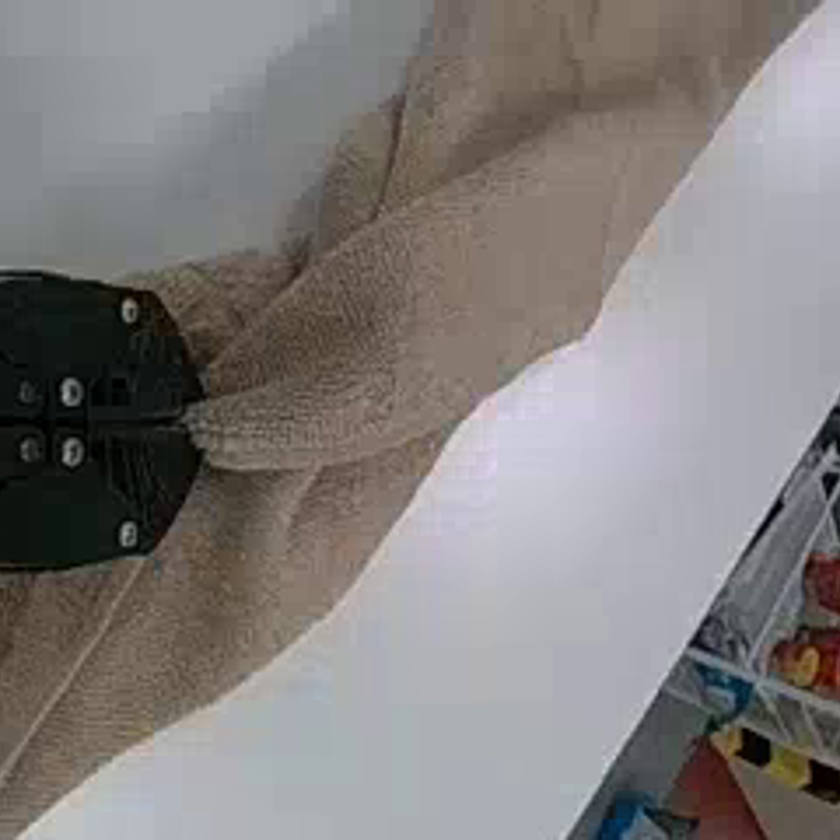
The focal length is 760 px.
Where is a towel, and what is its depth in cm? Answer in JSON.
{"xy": [502, 180], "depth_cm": 26.0}
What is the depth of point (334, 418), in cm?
22.6
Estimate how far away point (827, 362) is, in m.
0.51
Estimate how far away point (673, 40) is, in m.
0.34
